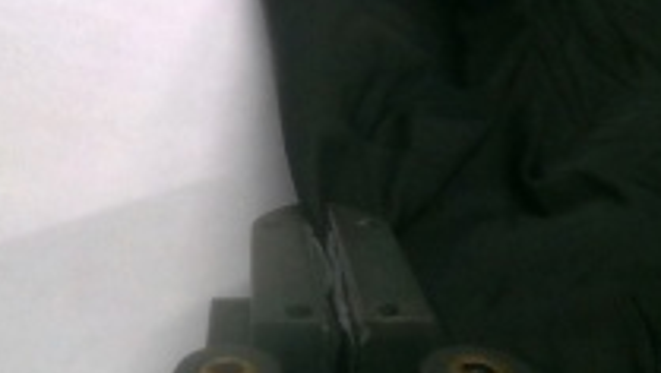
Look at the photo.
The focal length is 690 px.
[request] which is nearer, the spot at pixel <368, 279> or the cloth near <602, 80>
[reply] It's the spot at pixel <368, 279>.
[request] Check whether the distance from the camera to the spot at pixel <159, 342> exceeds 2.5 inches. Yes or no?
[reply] yes
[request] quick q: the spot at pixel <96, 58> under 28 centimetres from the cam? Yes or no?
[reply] yes
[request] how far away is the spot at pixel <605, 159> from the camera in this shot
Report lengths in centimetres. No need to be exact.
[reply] Around 19 centimetres.
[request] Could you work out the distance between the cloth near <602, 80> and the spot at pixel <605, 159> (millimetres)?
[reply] Estimated: 28 millimetres.
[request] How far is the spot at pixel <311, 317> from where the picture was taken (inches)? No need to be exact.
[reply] 3 inches or so.
